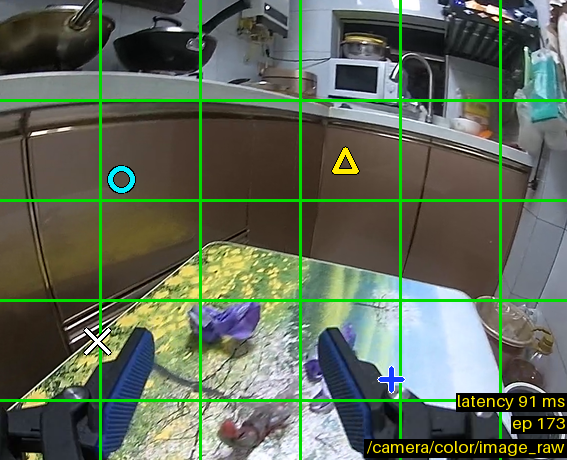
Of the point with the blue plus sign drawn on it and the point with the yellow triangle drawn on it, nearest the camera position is the point with the blue plus sign drawn on it.
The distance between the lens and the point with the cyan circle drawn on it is 17.7 inches.
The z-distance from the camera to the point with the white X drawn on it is 13.7 inches.
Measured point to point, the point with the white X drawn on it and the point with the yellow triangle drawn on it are 45.8 inches apart.
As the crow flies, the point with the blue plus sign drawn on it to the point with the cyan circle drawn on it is 19.5 inches.
